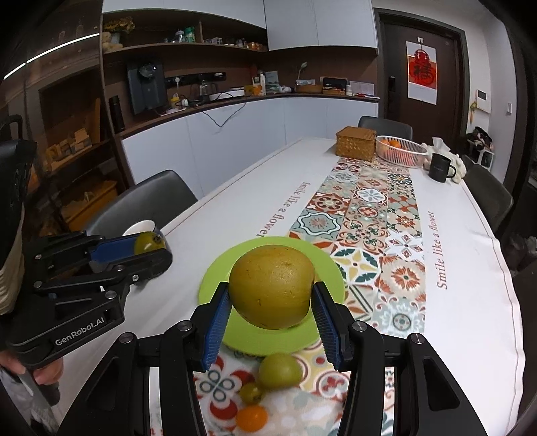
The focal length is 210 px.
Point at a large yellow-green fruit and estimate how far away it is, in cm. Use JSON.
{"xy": [271, 282], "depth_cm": 9.5}
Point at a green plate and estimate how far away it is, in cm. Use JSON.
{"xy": [243, 336], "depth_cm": 23.8}
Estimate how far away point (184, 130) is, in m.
0.94
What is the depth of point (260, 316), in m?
0.10
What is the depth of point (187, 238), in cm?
43.6
